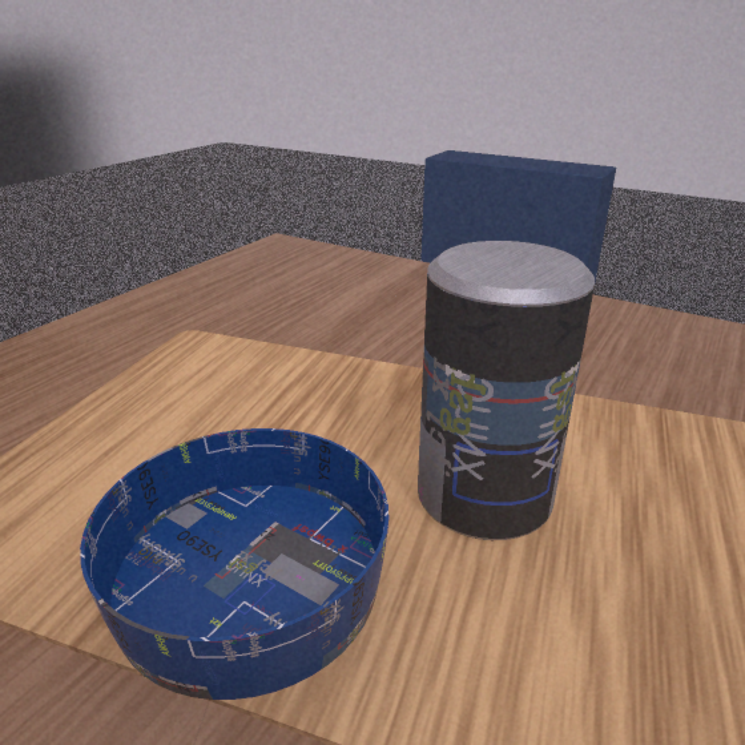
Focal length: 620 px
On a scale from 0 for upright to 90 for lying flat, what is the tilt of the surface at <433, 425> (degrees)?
0°
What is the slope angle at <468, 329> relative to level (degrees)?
90°
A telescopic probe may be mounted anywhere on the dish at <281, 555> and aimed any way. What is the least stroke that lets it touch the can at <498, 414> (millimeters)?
27 millimeters
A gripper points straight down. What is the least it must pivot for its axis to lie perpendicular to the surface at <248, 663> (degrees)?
84°
